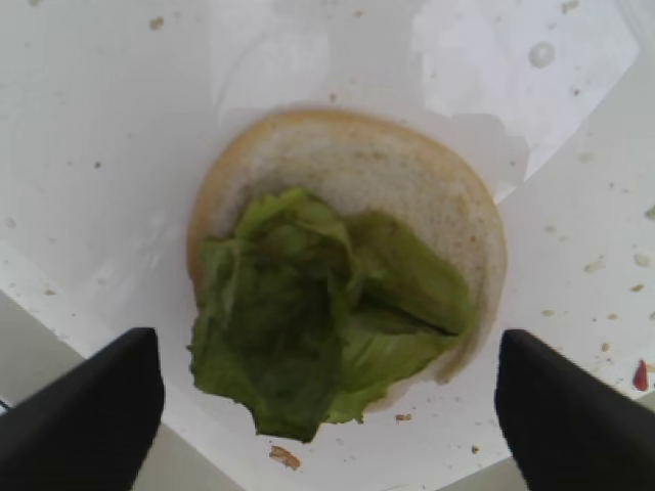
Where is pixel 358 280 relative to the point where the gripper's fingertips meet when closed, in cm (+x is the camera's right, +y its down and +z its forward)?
(0.7, -2.0, 0.4)

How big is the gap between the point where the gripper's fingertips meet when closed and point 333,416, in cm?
4.1

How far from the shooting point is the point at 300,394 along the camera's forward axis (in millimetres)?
122

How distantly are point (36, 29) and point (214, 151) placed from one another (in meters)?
0.05

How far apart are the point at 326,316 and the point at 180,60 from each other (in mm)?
76

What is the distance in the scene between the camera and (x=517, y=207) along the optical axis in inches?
5.59

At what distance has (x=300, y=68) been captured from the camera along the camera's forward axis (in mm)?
129

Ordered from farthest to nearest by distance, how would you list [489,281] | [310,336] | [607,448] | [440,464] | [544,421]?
[440,464] > [489,281] > [310,336] > [544,421] > [607,448]

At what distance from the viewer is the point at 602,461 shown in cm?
7.8

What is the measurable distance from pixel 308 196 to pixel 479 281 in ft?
0.17

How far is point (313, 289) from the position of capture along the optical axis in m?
0.12

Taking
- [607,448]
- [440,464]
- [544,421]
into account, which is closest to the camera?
[607,448]

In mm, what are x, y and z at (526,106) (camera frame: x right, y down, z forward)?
(51, -32, 130)

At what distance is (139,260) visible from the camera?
0.16m

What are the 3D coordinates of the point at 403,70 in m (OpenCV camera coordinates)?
(0.019, -0.041, 0.128)

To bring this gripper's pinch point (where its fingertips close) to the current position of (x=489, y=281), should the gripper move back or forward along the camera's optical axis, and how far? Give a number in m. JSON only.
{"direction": "forward", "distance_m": 0.018}

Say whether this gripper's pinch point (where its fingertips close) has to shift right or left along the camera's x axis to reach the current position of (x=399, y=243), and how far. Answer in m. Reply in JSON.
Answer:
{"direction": "right", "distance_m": 0.018}

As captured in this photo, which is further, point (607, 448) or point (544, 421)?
point (544, 421)

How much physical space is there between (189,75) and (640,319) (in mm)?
151

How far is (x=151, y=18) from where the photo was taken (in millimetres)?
126

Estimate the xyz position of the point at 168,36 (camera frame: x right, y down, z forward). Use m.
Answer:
(-0.041, -0.049, 0.128)

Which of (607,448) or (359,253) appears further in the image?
(359,253)

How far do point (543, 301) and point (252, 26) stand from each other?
11.6cm

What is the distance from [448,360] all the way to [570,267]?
45 mm

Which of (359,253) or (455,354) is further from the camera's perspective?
(455,354)

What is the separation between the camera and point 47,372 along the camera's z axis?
167 millimetres

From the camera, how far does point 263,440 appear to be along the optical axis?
0.19 meters
